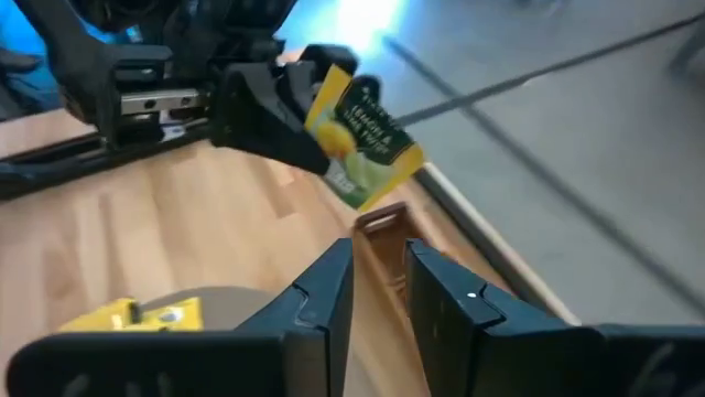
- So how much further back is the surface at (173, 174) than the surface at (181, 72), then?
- around 31.0 centimeters
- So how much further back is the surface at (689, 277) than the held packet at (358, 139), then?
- around 120.1 centimeters
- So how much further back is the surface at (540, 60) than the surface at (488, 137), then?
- around 48.6 centimeters
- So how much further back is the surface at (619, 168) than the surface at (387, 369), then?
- around 137.5 centimeters
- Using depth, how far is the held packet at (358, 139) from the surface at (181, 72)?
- around 12.6 centimeters
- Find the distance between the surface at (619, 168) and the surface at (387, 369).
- around 191.3 centimeters
